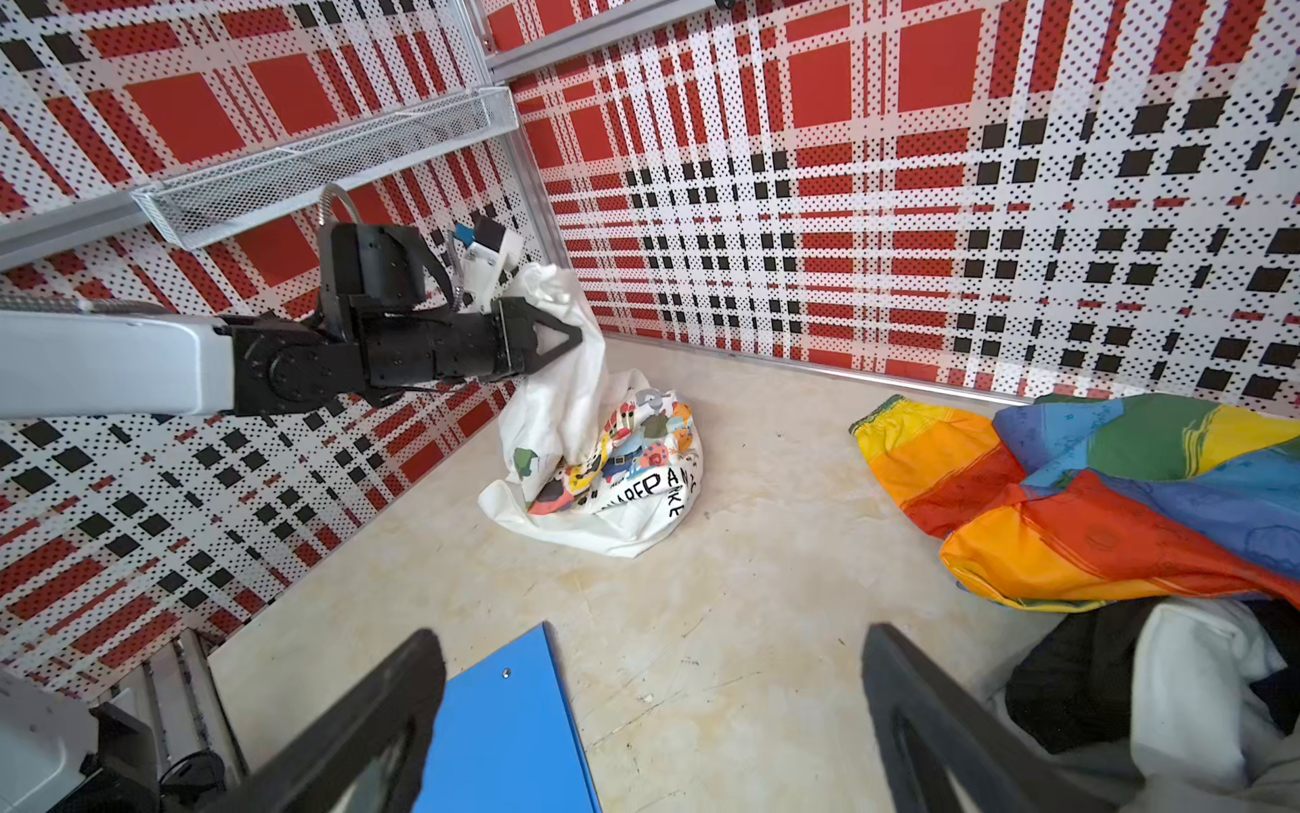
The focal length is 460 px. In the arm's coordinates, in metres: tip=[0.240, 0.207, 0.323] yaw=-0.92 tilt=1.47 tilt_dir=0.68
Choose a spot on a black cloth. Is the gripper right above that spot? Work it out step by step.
Black cloth: pixel (1072, 681)
Going straight down, the gripper lands: below the image
Gap right in the image ≈ 0.207 m
Gap up in the image ≈ 0.092 m
Image right, in the arm's axes = (cos(yaw), sin(yaw)) = (cos(-0.92), sin(-0.92)) = (0.606, -0.796)
Image up, in the arm's axes = (-sin(yaw), cos(yaw)) = (0.796, 0.606)
Move = gap right × image right + gap up × image up = 0.207 × (0.606, -0.796) + 0.092 × (0.796, 0.606) = (0.199, -0.109) m
Goal = tip + move = (0.240, 0.207) + (0.199, -0.109) = (0.439, 0.098) m
Length of the move = √(0.199² + (-0.109)²) = 0.227 m
Lined up (within 0.02 m)? 0.227 ≥ 0.02, so no
